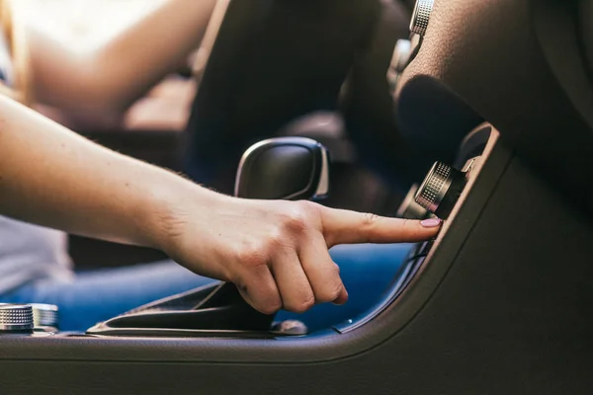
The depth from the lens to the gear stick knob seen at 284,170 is 80.8 centimeters.
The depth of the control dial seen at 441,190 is 76.4 centimeters.
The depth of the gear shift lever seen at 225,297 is 79.4 centimeters.
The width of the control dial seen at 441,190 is 3.1 centimeters.
